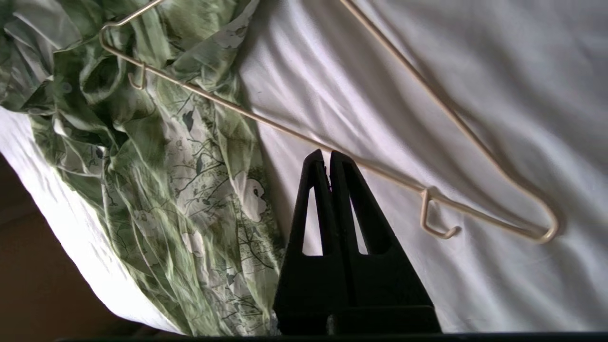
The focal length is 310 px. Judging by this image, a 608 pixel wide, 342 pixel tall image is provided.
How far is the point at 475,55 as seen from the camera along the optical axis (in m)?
0.159

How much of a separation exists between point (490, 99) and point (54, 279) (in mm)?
1667

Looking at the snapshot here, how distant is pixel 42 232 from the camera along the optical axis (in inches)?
50.76

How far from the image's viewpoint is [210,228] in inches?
13.10

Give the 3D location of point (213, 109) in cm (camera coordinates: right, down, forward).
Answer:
(-8.2, -5.5, 27.5)

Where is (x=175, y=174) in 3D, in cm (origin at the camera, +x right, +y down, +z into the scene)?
(-14.2, 0.3, 33.4)

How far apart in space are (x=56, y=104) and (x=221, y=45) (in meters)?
0.261

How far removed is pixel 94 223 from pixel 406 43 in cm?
67.0

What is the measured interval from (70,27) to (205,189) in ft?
0.830

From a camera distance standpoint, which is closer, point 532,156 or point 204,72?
point 532,156

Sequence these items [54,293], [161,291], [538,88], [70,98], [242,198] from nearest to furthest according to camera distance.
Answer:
[538,88], [242,198], [70,98], [161,291], [54,293]

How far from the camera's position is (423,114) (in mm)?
183

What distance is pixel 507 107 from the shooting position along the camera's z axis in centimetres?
15.9

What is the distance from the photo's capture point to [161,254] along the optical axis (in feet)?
1.495

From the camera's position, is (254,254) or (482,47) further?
(254,254)

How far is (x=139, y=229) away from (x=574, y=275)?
1.560 feet

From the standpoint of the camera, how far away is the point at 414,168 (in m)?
0.198

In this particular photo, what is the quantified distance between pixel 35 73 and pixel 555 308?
23.59 inches

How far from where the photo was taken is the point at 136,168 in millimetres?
400

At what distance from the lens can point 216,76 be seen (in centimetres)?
23.5

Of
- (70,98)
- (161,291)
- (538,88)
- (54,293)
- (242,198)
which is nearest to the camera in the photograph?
(538,88)

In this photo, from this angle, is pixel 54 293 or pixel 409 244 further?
pixel 54 293

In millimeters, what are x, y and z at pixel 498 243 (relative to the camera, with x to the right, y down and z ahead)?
(119, 44, 187)
